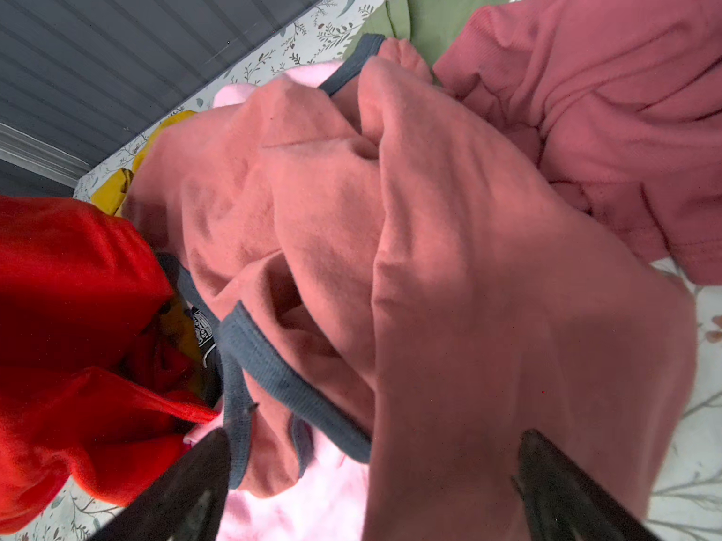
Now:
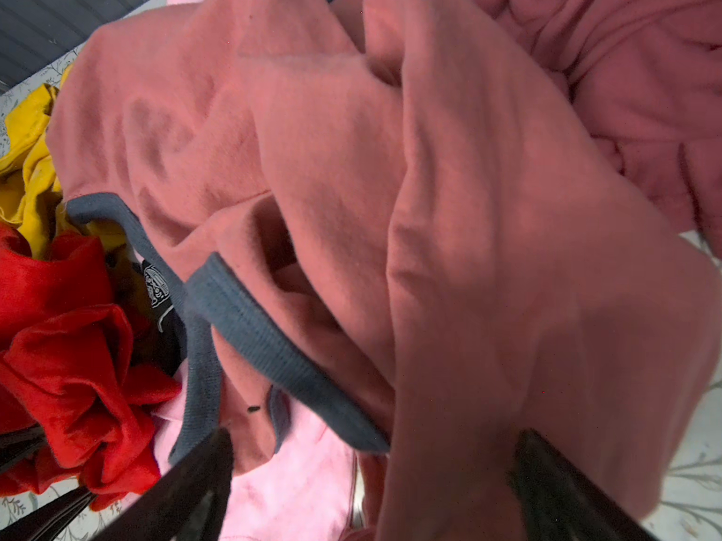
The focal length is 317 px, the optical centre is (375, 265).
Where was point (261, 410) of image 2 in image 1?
[284, 435]
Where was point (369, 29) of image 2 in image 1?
[364, 114]
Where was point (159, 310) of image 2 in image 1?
[204, 349]
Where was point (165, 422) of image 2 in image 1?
hidden
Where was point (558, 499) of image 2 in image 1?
on the gripper
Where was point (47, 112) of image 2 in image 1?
[123, 190]
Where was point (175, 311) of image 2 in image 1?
[216, 349]
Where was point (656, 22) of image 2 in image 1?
[592, 92]
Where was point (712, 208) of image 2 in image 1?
[677, 237]
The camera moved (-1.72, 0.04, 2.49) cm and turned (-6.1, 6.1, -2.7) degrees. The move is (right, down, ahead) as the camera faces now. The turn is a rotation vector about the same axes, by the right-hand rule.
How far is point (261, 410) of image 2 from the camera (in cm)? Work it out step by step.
Match in image 1: (284, 435)
Lens distortion: small, but non-square pixels can throw off triangulation
Depth by eye ≈ 15.7 cm
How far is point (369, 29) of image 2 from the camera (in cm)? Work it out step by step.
Match in image 1: (364, 114)
Lens distortion: small, but non-square pixels can throw off triangulation
Depth by eye ≈ 13.1 cm
